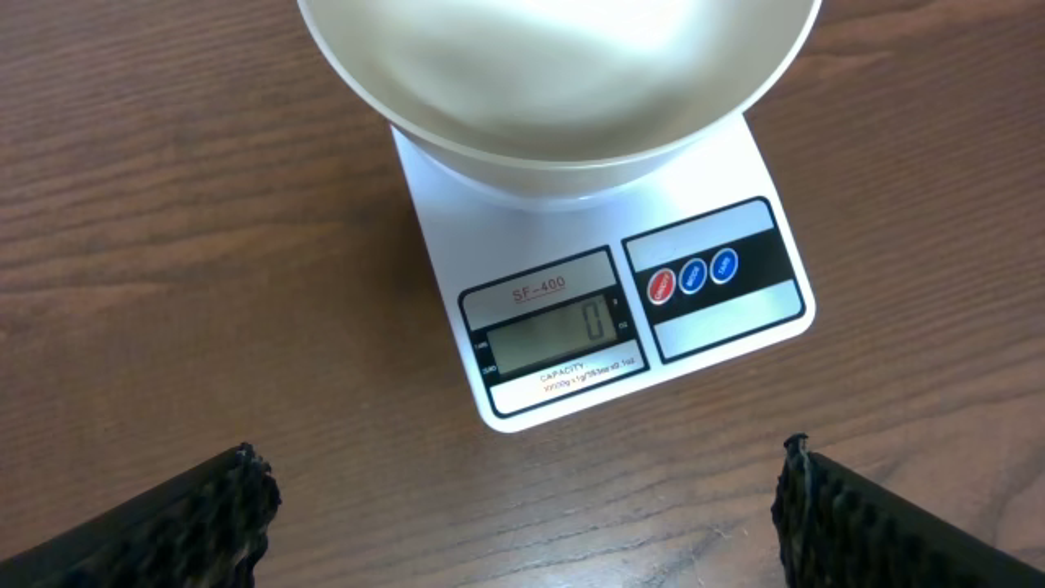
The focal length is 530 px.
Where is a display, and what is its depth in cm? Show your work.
Location: (567, 329)
Endpoints: (494, 353), (609, 317)
Size in pixels = sqrt((609 - 494)**2 + (353 - 317)**2) = 121 px
Real size ~ 5.0 cm
Depth = focal length * real size / size in pixels = 530 * 5.0 / 121 = 21.9 cm
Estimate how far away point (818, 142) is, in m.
0.26
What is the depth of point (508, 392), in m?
0.22
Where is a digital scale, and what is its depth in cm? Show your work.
Location: (611, 293)
Endpoints: (440, 287), (771, 181)
Size in pixels = sqrt((771 - 440)**2 + (287 - 181)**2) = 348 px
Real size ~ 15.0 cm
Depth = focal length * real size / size in pixels = 530 * 15.0 / 348 = 22.8 cm
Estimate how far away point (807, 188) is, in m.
0.25
